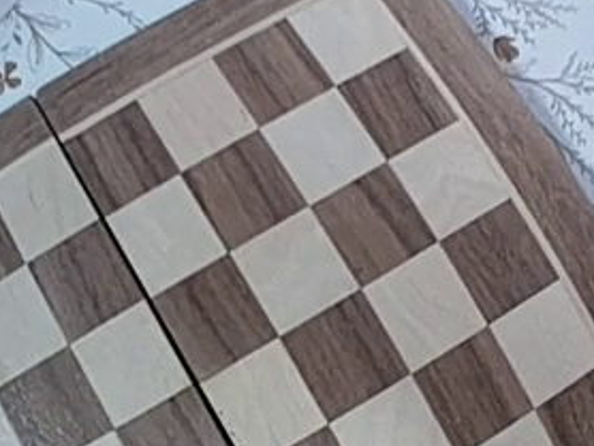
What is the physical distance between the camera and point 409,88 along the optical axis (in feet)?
0.796

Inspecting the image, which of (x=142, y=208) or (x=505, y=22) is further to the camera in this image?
(x=505, y=22)

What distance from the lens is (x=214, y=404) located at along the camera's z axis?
0.215 metres

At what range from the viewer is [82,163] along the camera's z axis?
233mm

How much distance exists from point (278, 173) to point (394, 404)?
0.081 meters

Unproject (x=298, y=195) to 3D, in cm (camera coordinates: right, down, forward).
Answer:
(0.0, -0.9, 23.2)

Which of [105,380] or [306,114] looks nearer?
[105,380]

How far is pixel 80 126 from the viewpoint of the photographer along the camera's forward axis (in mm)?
236

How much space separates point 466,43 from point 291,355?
12.3 centimetres

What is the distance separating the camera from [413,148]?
237 mm

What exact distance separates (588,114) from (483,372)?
11.6 centimetres

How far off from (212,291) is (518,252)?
0.099 meters

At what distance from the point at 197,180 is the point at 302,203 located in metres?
0.034

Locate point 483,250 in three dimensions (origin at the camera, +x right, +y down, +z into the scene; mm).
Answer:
(60, 8, 230)

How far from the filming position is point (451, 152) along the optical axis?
0.238 meters

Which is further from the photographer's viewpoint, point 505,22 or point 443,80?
point 505,22

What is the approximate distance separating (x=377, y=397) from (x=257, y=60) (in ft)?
0.382

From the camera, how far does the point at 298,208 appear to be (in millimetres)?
231

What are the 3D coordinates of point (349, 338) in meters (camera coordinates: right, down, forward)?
(0.016, 0.035, 0.222)

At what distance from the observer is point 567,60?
0.275m

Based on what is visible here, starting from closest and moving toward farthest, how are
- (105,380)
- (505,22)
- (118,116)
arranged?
(105,380) → (118,116) → (505,22)

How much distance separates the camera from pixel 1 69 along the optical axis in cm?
26.9

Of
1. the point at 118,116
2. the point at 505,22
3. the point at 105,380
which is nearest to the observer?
the point at 105,380
